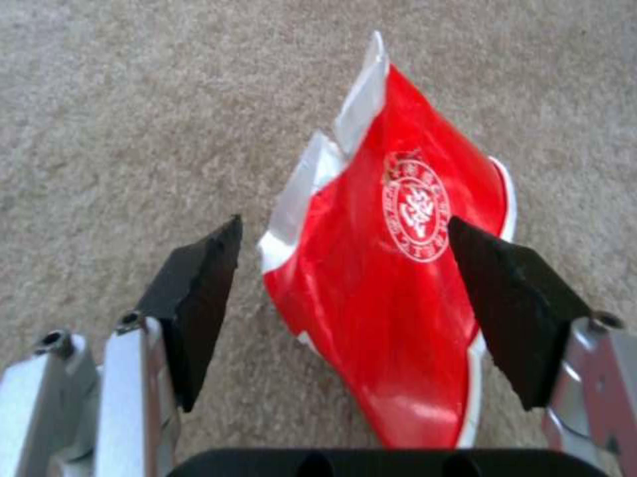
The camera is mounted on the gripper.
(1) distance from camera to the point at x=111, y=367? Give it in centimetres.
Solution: 7 cm
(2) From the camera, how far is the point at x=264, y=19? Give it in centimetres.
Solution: 24 cm
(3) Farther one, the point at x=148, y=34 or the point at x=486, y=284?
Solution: the point at x=148, y=34
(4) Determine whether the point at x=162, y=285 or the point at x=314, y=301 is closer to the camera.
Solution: the point at x=162, y=285
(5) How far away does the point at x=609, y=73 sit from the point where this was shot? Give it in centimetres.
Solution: 25 cm
